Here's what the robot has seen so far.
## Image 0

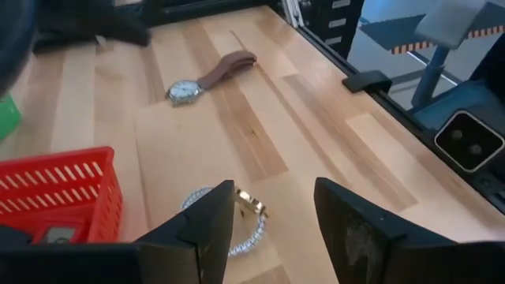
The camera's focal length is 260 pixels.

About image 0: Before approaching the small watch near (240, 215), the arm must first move 2.1 cm to the left and 7.3 cm down.
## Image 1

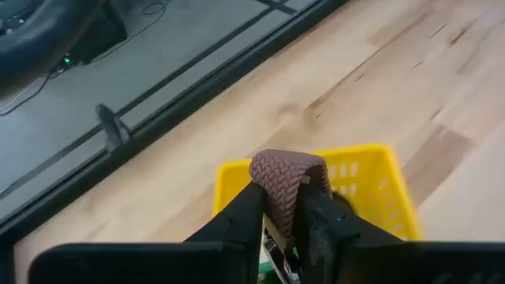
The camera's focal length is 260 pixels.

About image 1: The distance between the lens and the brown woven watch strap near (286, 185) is 9.1 cm.
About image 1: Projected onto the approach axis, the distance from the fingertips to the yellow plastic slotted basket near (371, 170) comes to 5.1 cm.
